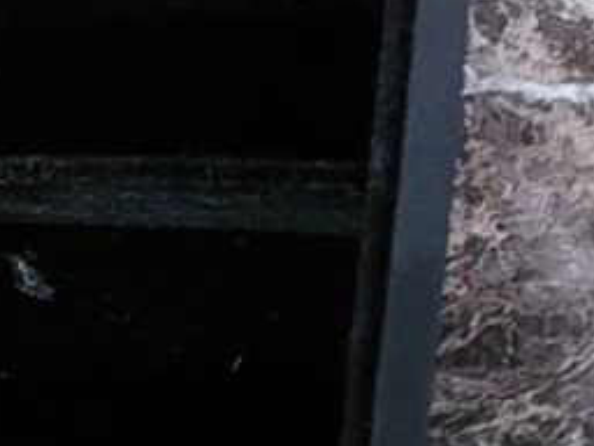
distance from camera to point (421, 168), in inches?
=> 3.1 inches
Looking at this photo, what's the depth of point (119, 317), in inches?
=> 5.7 inches
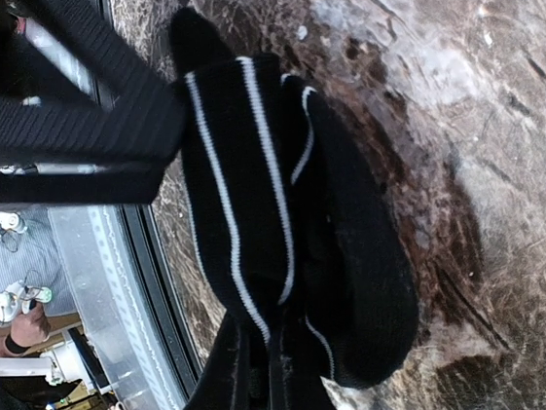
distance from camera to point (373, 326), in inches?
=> 2.5 inches
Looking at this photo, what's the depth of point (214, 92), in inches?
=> 2.6 inches
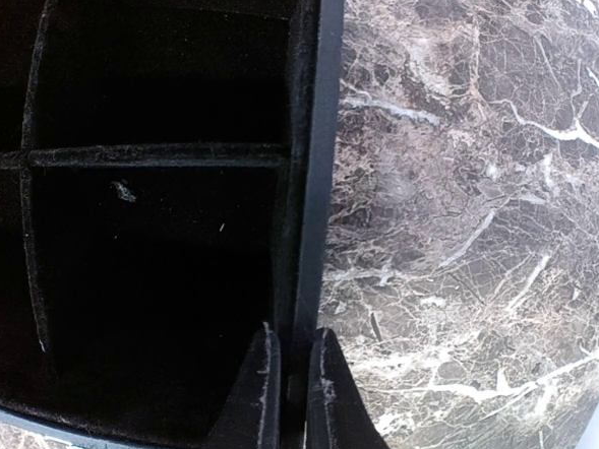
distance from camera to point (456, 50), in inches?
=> 5.8 inches
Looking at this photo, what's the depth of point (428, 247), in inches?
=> 6.3 inches
